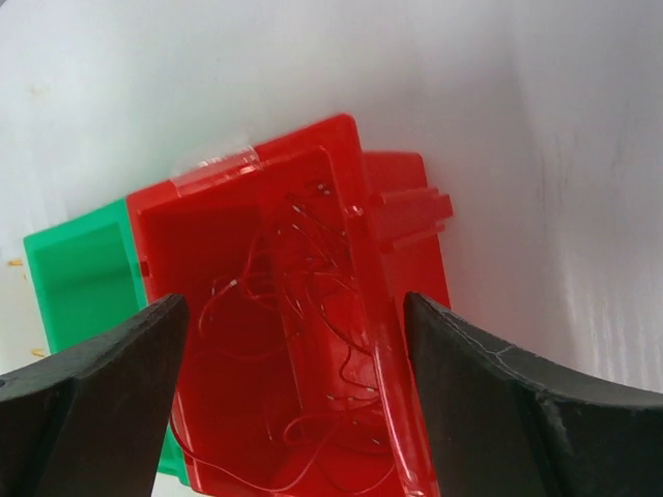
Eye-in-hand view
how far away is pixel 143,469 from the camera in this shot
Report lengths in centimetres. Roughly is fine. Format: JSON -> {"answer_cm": 10}
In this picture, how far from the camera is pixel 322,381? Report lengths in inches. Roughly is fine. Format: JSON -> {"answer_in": 10}
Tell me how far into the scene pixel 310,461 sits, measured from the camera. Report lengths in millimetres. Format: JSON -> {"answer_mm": 226}
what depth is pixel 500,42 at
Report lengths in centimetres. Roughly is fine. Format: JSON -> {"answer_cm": 18}
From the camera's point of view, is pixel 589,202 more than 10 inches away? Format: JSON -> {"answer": false}
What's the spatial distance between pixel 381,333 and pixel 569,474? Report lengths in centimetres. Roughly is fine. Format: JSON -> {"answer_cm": 7}
